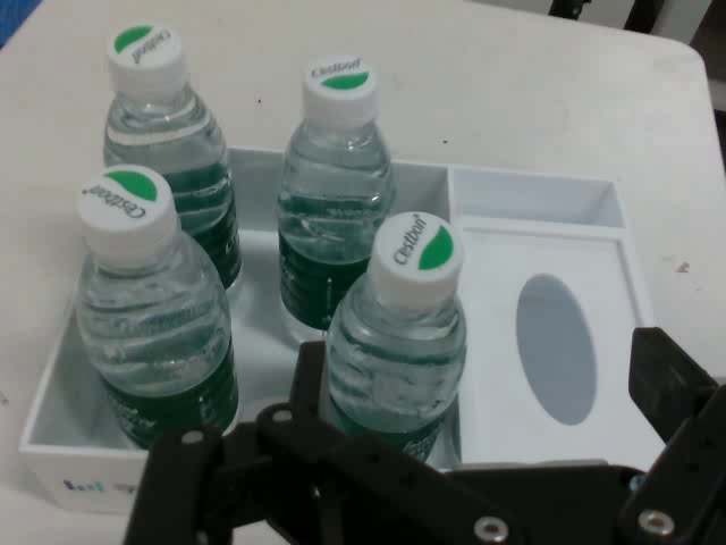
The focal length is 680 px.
To get the bottle at column 152, row 309 sliding away from the cap at column 416, row 260, which side of it do I hit, right or left, camera view?

right

In a left-right mirrored copy of the photo, which side of the cap at column 416, row 260 is the bottle at column 152, row 309 on, left or right?

right

